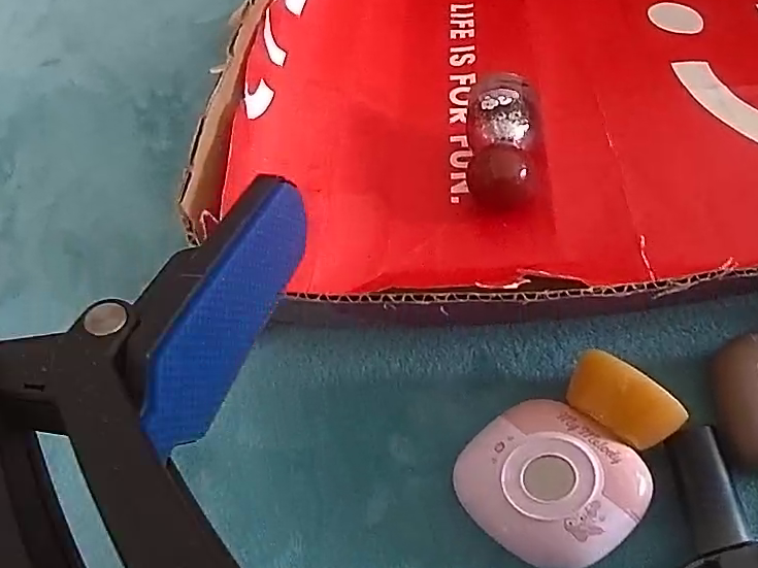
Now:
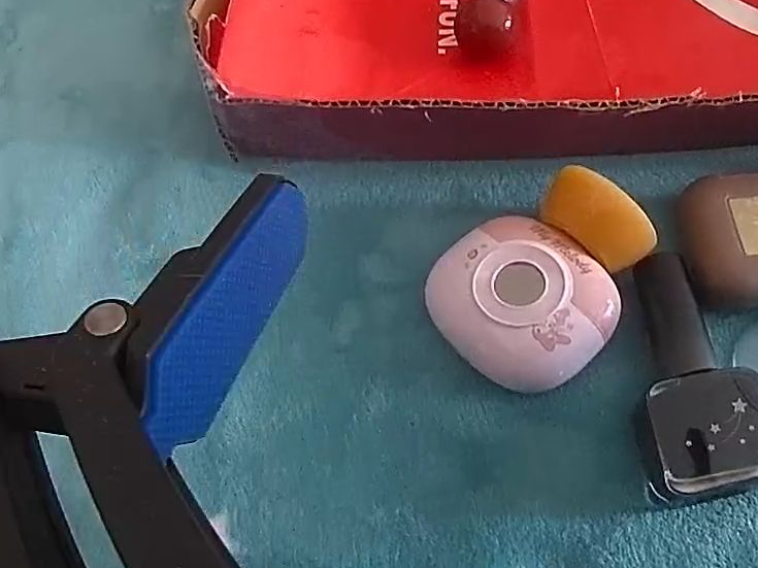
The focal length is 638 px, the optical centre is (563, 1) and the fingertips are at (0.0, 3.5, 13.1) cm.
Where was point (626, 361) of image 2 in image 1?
[658, 530]
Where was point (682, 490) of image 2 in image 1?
out of view
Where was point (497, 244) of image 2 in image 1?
[524, 437]
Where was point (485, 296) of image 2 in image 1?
[514, 490]
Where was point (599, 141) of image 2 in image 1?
[627, 307]
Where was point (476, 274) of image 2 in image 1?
[505, 468]
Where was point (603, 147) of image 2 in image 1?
[631, 308]
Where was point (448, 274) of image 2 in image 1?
[475, 465]
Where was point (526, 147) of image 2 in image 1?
[550, 314]
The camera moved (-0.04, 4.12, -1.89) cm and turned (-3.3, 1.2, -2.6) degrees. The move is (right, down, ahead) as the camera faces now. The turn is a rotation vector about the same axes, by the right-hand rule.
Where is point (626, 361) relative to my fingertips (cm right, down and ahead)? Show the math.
Same point in image 1: (658, 530)
Lens distortion: too large to triangulate
Depth by eye ≈ 16.3 cm
Right of the camera ≈ 1.8 cm
Down from the camera ≈ 10.4 cm
Offset = (right, down, depth) - fingertips = (1.8, 10.4, 16.3) - (0.0, 3.5, 13.1) = (1.8, 6.9, 3.2) cm
Would the fingertips close on that exact spot? no
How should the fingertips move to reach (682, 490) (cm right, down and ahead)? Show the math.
Same point in image 1: out of view, so can't triangulate
Depth by eye ≈ 11.7 cm
Right of the camera ≈ 2.8 cm
Down from the camera ≈ 11.6 cm
Offset = (right, down, depth) - fingertips = (2.8, 11.6, 11.7) - (0.0, 3.5, 13.1) = (2.8, 8.1, -1.4) cm
Would the fingertips close on that exact spot? no
